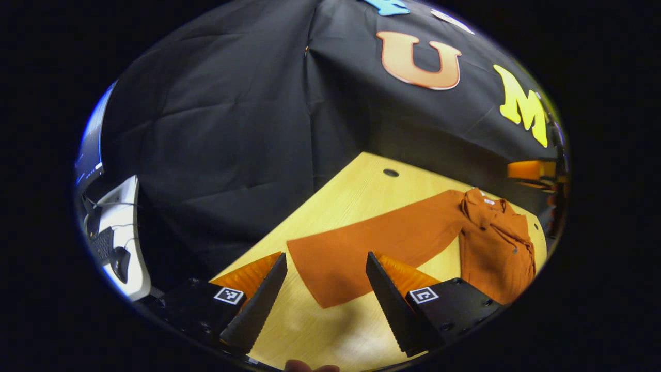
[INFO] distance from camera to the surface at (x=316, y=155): 65.6 centimetres.
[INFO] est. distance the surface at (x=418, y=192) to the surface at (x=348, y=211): 22.6 centimetres.
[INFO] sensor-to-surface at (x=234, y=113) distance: 43.0 centimetres.
